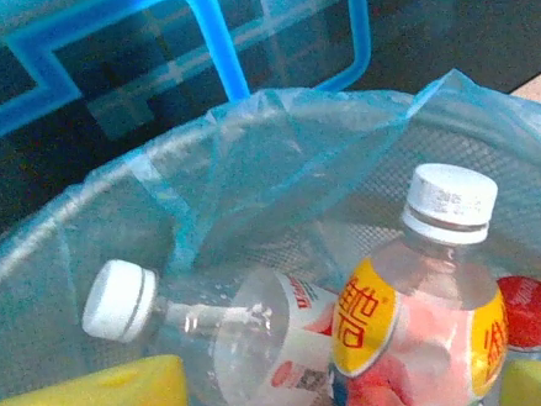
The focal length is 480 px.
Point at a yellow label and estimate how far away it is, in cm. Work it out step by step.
Position in the image: (365, 314)
Endpoints: (352, 375), (375, 271)
Size in the image = √((375 − 352)² + (375 − 271)²) = 107 px
Real size ≈ 3.9 cm
Depth = focal length × real size / size in the image = 480 × 3.9 / 107 = 17.5 cm
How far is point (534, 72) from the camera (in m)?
0.594
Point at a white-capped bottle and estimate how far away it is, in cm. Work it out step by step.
Position in the image: (248, 331)
Endpoints: (201, 401), (218, 269)
Size in the image = √((218 − 201)² + (401 − 269)²) = 133 px
Real size ≈ 6.0 cm
Depth = focal length × real size / size in the image = 480 × 6.0 / 133 = 21.7 cm
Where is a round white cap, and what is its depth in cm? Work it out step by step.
Position in the image: (121, 295)
Endpoints: (109, 338), (130, 263)
Size in the image = √((130 − 109)² + (338 − 263)²) = 78 px
Real size ≈ 3.1 cm
Depth = focal length × real size / size in the image = 480 × 3.1 / 78 = 19.1 cm
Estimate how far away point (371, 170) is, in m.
0.212
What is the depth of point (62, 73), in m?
0.282
